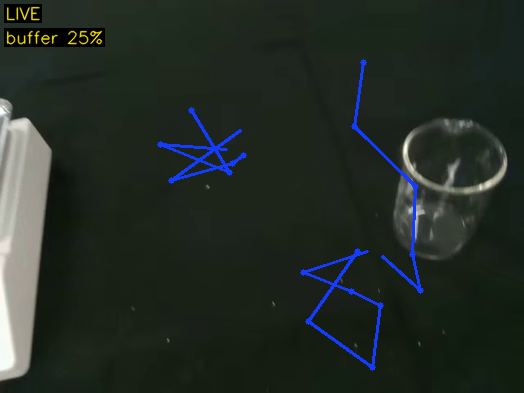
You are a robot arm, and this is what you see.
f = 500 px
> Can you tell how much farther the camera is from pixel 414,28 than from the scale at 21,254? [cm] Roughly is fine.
approx. 17 cm
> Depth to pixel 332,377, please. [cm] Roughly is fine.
approx. 36 cm
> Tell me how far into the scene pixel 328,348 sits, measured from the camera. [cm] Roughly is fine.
approx. 38 cm
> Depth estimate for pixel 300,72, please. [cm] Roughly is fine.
approx. 56 cm
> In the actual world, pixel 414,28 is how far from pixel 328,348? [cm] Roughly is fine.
approx. 39 cm
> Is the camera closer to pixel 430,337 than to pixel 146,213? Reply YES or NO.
YES
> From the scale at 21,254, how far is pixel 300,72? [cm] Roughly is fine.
approx. 34 cm
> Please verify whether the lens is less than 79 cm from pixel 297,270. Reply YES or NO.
YES
